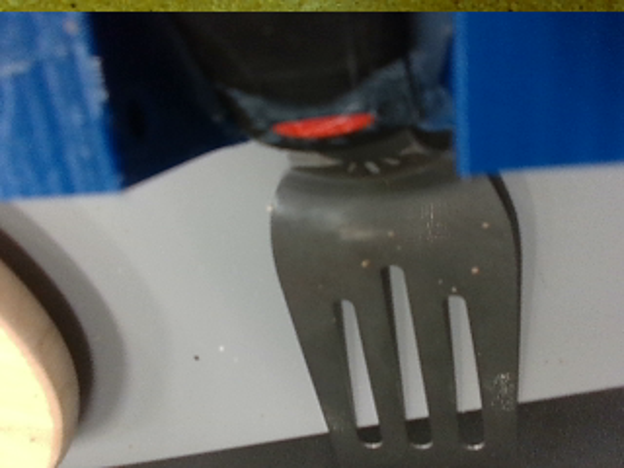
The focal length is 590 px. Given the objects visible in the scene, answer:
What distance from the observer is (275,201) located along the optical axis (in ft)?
0.339

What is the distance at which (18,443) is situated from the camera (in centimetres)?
13.2

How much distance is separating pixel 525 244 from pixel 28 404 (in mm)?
102

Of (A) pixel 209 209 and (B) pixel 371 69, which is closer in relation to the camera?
(B) pixel 371 69

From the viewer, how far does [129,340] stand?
0.134 metres

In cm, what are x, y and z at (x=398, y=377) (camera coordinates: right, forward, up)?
(1.6, 12.6, -3.1)

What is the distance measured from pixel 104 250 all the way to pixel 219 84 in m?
0.069

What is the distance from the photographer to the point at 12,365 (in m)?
0.116

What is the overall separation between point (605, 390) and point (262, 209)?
0.077 meters

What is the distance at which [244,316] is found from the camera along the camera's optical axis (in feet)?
0.406

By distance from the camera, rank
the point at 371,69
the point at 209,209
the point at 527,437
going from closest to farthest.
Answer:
the point at 371,69 → the point at 209,209 → the point at 527,437

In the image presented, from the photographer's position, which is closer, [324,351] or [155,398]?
[324,351]

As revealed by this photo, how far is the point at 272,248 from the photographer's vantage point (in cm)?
11.2

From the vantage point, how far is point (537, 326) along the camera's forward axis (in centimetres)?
11.3

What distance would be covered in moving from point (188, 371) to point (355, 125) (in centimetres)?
9.2

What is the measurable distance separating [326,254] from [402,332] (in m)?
0.022

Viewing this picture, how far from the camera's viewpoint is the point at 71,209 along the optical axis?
114mm

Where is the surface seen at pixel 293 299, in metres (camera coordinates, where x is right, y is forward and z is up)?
(-0.006, 0.121, -0.014)

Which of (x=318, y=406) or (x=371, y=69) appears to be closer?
(x=371, y=69)

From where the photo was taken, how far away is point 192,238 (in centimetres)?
11.3

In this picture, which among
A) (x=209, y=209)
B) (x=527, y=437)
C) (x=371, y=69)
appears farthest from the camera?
(x=527, y=437)

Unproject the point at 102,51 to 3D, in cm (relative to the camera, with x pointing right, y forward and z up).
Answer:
(-1.7, 4.8, 1.4)

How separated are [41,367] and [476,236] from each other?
0.280ft
